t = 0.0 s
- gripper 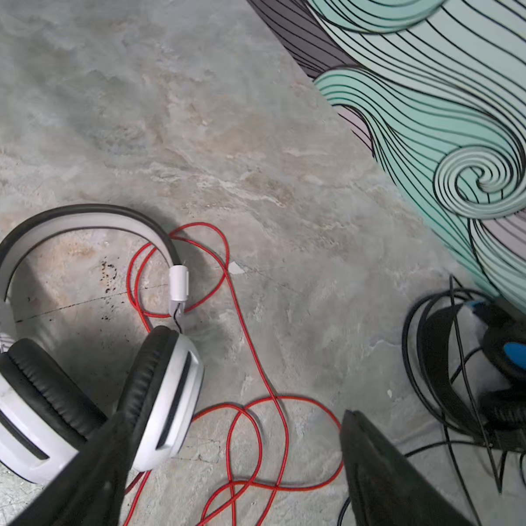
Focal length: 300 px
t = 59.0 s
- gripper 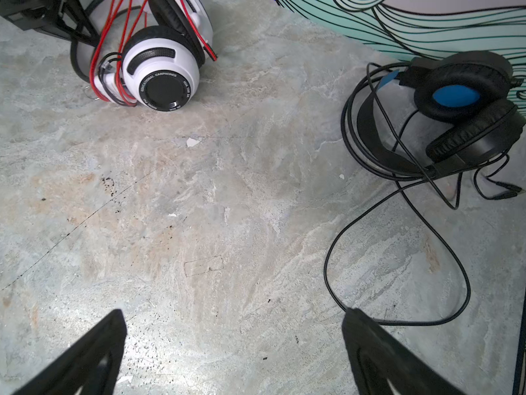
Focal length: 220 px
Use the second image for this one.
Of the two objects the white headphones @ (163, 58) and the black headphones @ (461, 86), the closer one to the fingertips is the white headphones.
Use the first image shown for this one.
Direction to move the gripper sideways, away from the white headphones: right.
